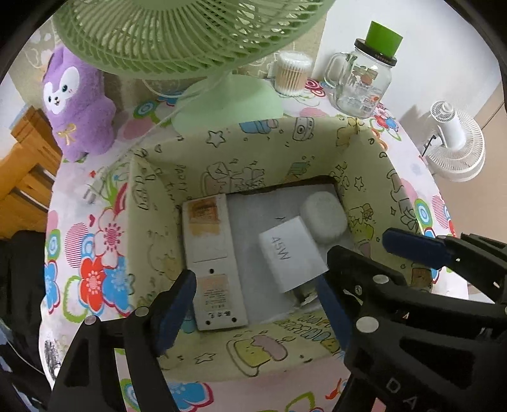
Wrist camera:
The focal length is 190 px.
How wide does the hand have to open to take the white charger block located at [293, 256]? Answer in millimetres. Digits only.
44

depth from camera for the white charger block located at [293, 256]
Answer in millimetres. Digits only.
161

